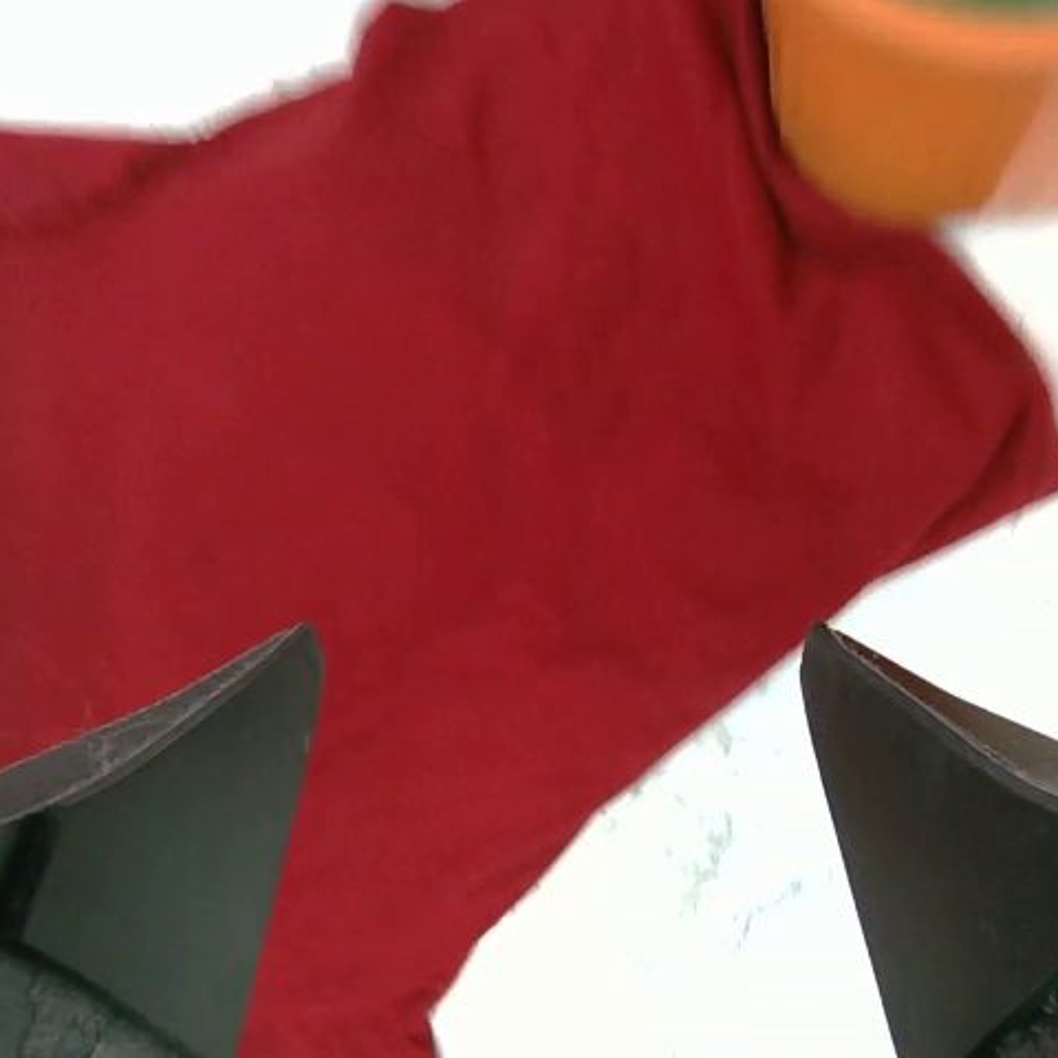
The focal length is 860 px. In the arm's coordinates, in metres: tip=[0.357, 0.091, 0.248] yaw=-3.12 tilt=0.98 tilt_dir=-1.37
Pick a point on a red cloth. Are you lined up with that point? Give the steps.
Red cloth: at (481, 364)
Going straight down, the gripper lands at: (695, 627)
Error right in the picture: about -0.097 m
Error up in the picture: about 0.122 m
Picture right, in the arm's axes = (cos(yaw), sin(yaw)) = (cos(-3.12), sin(-3.12)) = (-1.000, -0.022)
Picture up, in the arm's axes = (-sin(yaw), cos(yaw)) = (0.022, -1.000)
Move = error right * picture right + error up * picture up = -0.097 * (-1.000, -0.022) + 0.122 * (0.022, -1.000) = (0.100, -0.120) m
Target = tip + move = (0.357, 0.091) + (0.100, -0.120) = (0.457, -0.029) m
Distance to move = sqrt(0.100^2 + (-0.120)^2) = 0.156 m
Lined up (within 0.02 m)? 0.156 >= 0.02, so no
